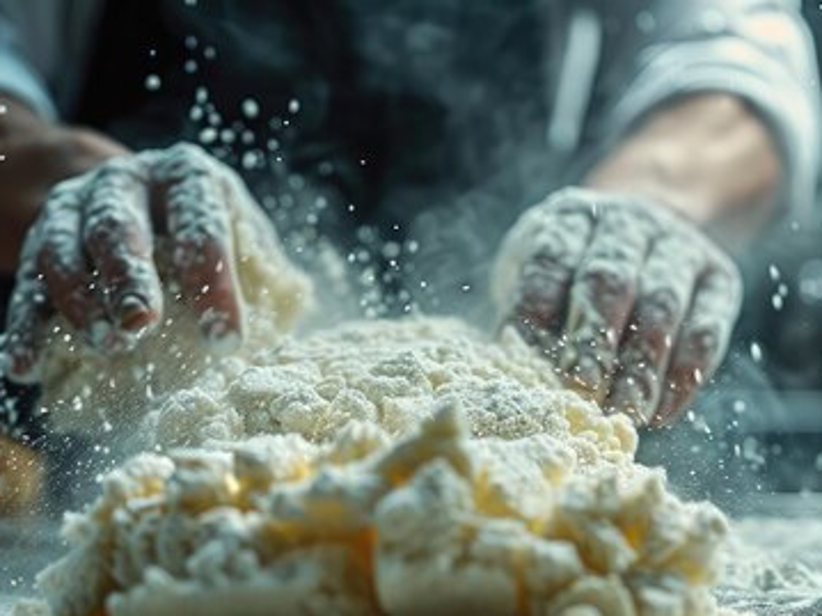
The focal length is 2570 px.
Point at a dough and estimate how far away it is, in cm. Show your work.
Location: (383, 504)
Opposite edges: (67, 525), (706, 504)
Apparent span = sqrt((706 - 67)**2 + (525 - 504)**2) = 639 px
Physical span ~ 24.3 cm
Distance from the camera = focal length * physical span / apparent span = 2570 * 24.3 / 639 = 97.7 cm
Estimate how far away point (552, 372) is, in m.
1.252
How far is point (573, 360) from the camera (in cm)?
126.4
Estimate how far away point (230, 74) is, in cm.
174.9
